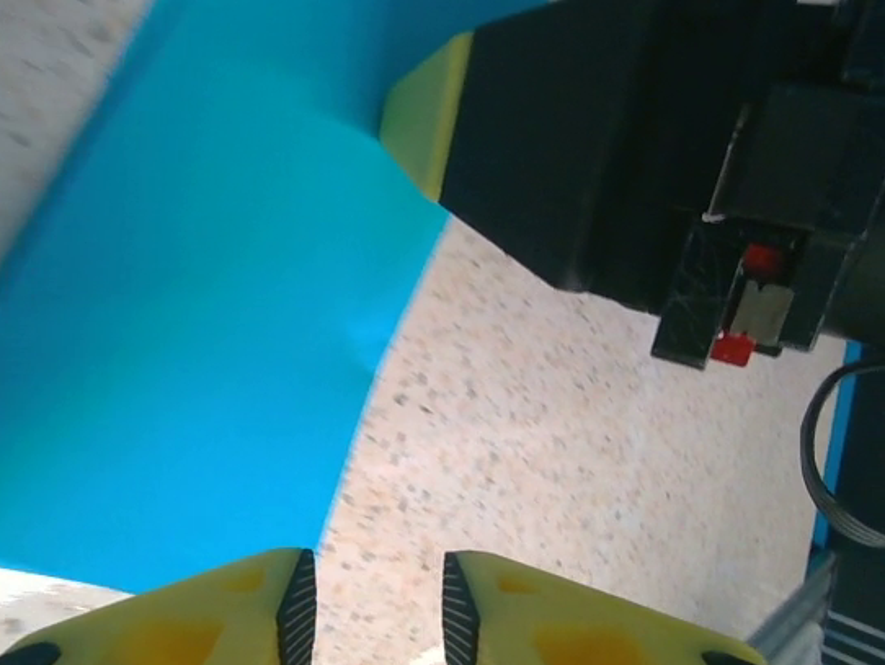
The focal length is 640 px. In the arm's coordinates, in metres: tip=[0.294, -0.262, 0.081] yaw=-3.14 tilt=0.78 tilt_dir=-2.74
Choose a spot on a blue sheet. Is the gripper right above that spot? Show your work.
Blue sheet: pixel (139, 419)
Spot straight below the gripper: (173, 451)
Gap right in the image ≈ -0.008 m
Gap up in the image ≈ 0.009 m
Image right, in the arm's axes = (cos(yaw), sin(yaw)) = (cos(-3.14), sin(-3.14)) = (-1.000, -0.002)
Image up, in the arm's axes = (-sin(yaw), cos(yaw)) = (0.002, -1.000)
Move = gap right × image right + gap up × image up = -0.008 × (-1.000, -0.002) + 0.009 × (0.002, -1.000) = (0.008, -0.009) m
Target = tip + move = (0.294, -0.262) + (0.008, -0.009) = (0.302, -0.271) m
Distance to move = √(0.008² + (-0.009)²) = 0.012 m
Lined up (within 0.02 m)? 0.012 < 0.02, so yes
